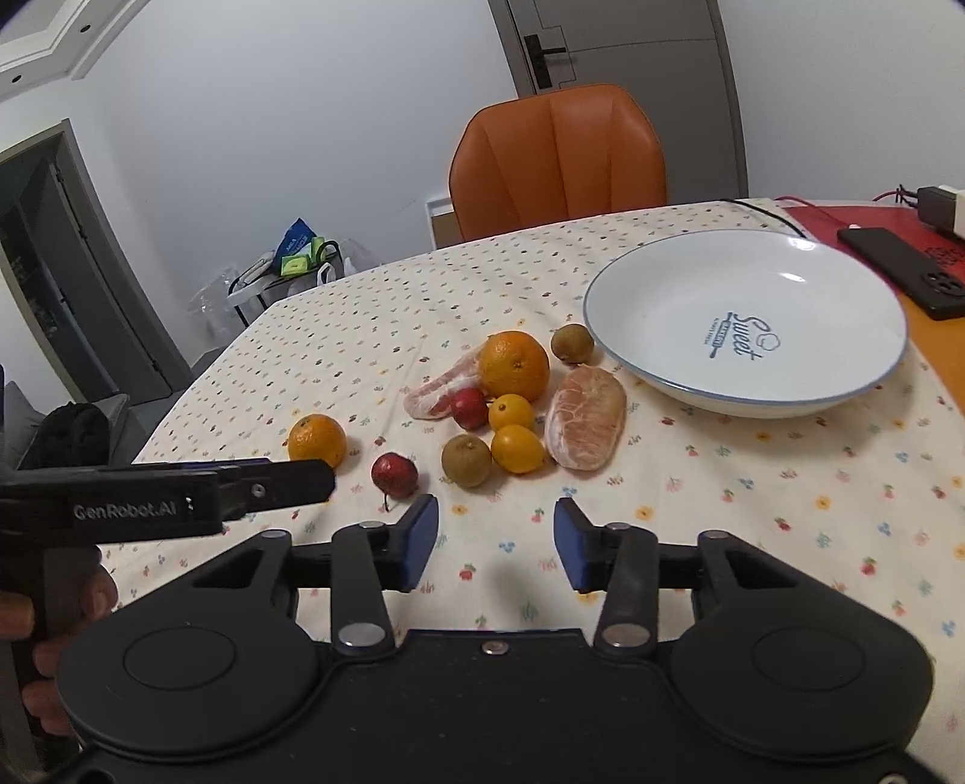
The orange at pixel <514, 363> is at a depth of 26 centimeters.
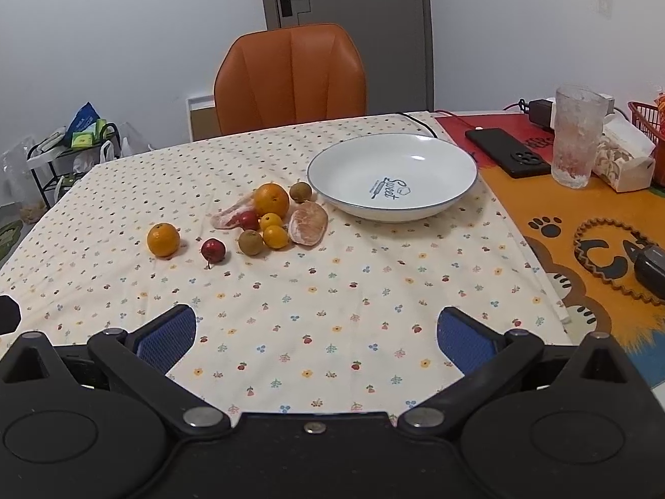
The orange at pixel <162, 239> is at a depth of 40 centimeters.
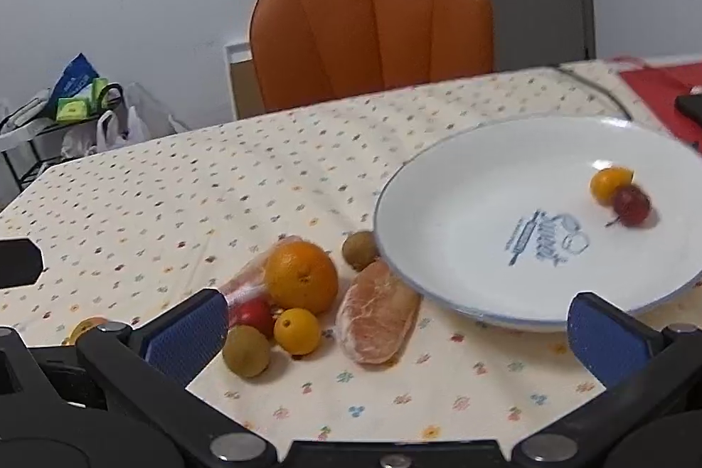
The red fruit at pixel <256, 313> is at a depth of 28 centimeters.
